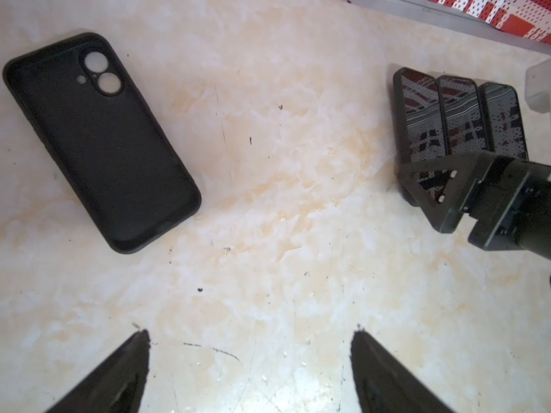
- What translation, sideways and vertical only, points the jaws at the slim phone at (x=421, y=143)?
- 8 in to the right; 1 in up
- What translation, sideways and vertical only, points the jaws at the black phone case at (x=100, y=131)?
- 4 in to the left; 2 in up
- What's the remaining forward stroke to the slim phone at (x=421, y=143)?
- about 8 in
